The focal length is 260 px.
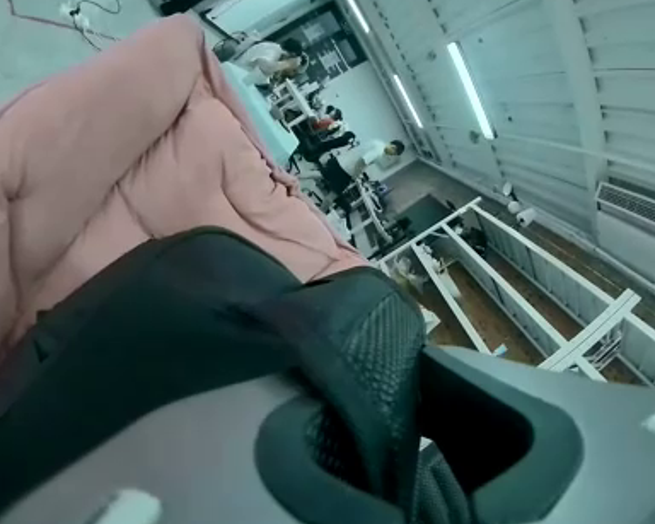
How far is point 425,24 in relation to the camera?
2558mm

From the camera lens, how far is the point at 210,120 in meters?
0.354

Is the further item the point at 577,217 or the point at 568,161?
the point at 577,217

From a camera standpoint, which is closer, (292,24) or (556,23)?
(556,23)

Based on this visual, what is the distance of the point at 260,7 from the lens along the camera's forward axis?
3532 mm

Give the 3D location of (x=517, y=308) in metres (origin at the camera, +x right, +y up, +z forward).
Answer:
(1.405, -0.409, 1.619)

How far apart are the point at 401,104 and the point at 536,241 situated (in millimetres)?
3613

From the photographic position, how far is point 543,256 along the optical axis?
156.5 centimetres

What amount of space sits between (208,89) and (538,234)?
3.345 metres

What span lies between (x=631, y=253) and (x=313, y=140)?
434.2 centimetres

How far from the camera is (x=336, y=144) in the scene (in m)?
3.672

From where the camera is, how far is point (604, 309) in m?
1.063

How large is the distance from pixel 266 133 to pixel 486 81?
283.1cm

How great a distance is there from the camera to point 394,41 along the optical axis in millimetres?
3665

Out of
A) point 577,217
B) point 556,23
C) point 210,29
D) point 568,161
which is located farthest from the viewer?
point 210,29

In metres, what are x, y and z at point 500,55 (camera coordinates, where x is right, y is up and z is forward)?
(1.691, 2.178, 1.747)

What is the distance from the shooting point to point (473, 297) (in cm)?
248.5
